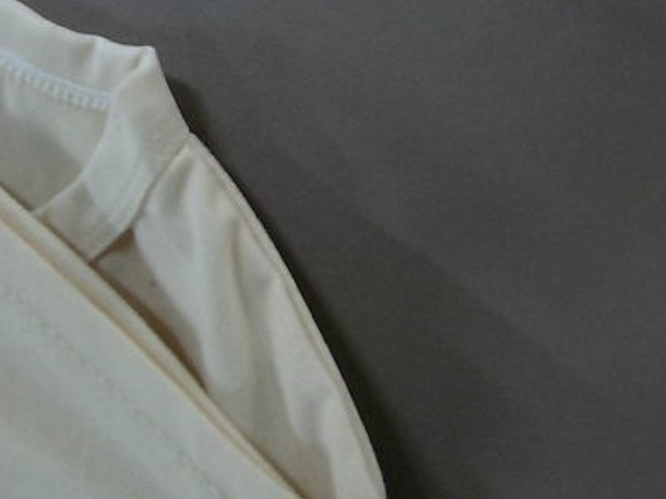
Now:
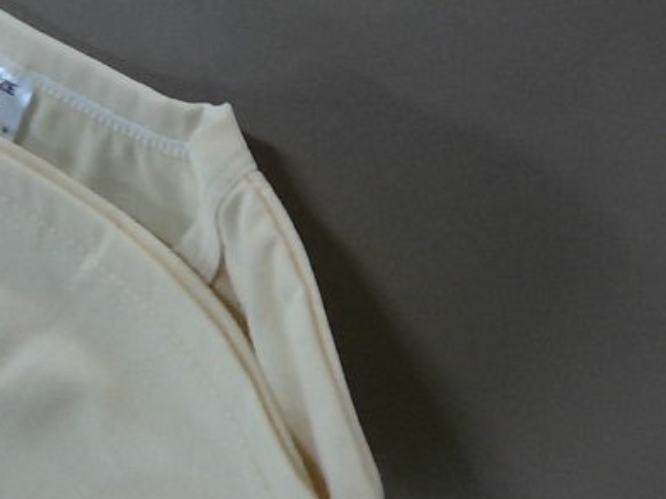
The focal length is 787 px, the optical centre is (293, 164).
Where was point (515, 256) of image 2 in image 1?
[585, 315]
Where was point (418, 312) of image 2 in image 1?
[459, 386]
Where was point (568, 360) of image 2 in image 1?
[652, 450]
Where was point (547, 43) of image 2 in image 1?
[629, 46]
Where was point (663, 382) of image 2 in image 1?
out of view
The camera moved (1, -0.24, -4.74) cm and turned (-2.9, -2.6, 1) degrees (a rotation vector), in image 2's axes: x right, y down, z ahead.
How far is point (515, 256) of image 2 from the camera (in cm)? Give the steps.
In image 1: (585, 315)
Lens distortion: small
Corrected for the turn = (585, 315) rotated by (2.9, 2.6, -1) degrees = (626, 271)
Parallax in x = 626 - 515 = 111 px
Pixels from centre = 626 - 293 = 333 px
Depth = (focal length · move right - pixels from centre · move ahead) / parallax = (787 · 1 - 333 · (-4.74)) / 111 = (787 - (-1578.42)) / 111 = 2365.42 / 111 = 21.3 cm
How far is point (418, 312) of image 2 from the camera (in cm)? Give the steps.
In image 1: (459, 386)
Lens distortion: small
Corrected for the turn = (459, 386) rotated by (2.9, 2.6, -1) degrees = (498, 342)
Parallax in x = 498 - 418 = 80 px
Pixels from centre = 498 - 293 = 205 px
Depth = (focal length · move right - pixels from centre · move ahead) / parallax = (787 · 1 - 205 · (-4.74)) / 80 = (787 - (-971.7)) / 80 = 1758.7 / 80 = 22.0 cm
